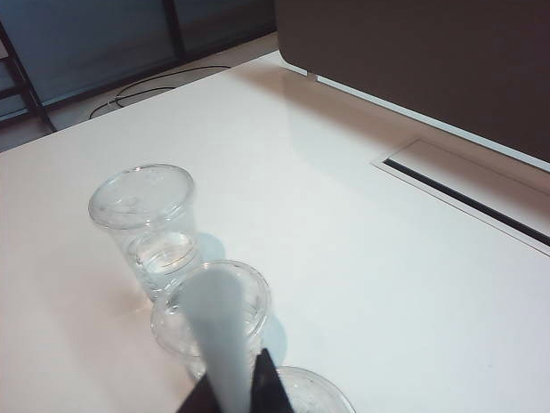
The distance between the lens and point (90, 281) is 0.496 m.
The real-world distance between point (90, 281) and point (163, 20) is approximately 2.672 m.
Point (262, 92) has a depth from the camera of 0.866 m.
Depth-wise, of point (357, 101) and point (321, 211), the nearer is point (321, 211).
